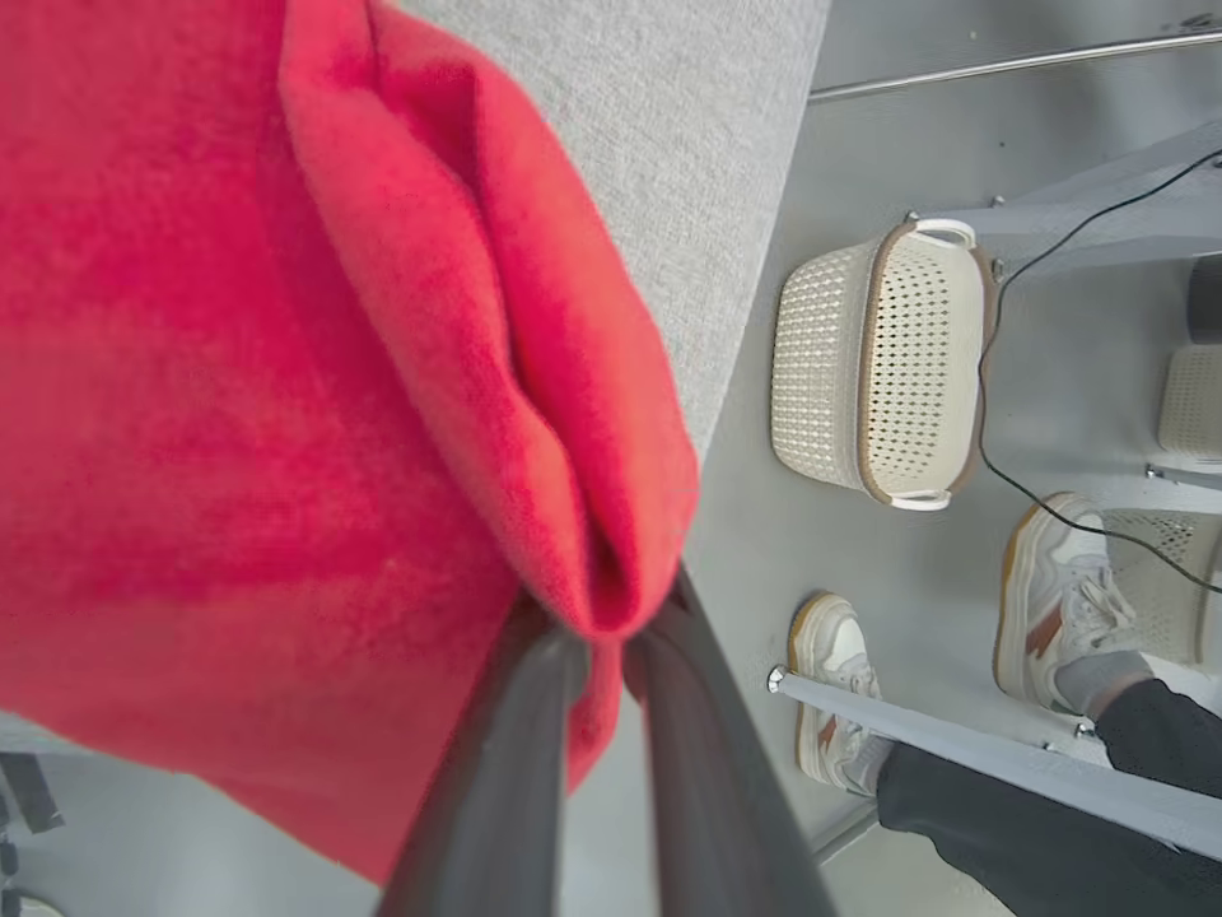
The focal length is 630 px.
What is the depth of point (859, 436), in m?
0.772
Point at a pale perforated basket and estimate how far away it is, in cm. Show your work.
Position in the image: (839, 348)
Edge pixels: (867, 493), (890, 233)
Apparent span = √((890 - 867)² + (493 - 233)²) = 261 px
Real span ≈ 32.3 cm
Depth = focal length × real span / apparent span = 630 × 32.3 / 261 = 78.0 cm
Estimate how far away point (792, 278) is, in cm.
80.1
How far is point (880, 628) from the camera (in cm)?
109.0
